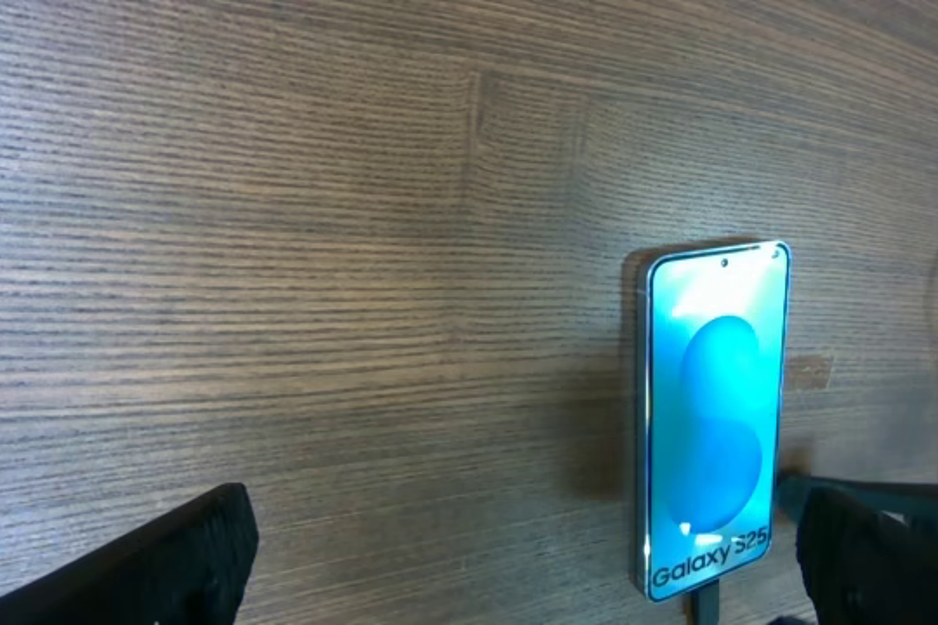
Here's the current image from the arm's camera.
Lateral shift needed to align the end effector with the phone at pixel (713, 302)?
7 cm to the right.
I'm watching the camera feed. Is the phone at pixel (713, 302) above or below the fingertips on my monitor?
Above.
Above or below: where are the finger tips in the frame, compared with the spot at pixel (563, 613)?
Above.
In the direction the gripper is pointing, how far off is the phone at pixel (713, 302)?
About 12 cm.
